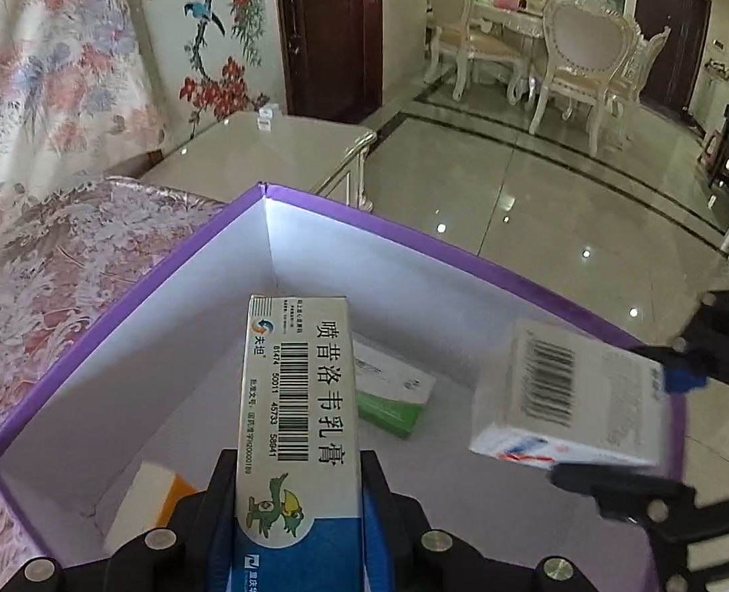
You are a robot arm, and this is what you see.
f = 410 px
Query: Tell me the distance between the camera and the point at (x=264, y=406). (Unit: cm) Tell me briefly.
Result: Depth: 10.6cm.
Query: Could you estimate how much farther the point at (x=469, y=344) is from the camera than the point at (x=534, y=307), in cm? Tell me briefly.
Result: Around 4.8cm, I think.
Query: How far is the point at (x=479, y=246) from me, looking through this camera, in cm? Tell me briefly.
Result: About 151.7cm from the camera.
